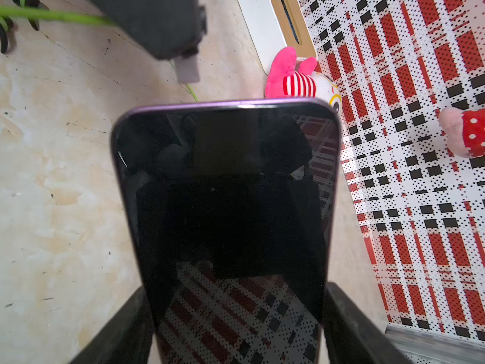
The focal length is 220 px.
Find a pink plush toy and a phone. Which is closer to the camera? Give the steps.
Pink plush toy: at (289, 83), depth ~ 37.5 cm
Phone: at (227, 169), depth ~ 7.8 cm
Comparison: 7.8 < 37.5
Closer: phone
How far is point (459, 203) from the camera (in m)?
0.464
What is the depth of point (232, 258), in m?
0.085
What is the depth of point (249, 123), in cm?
7.5
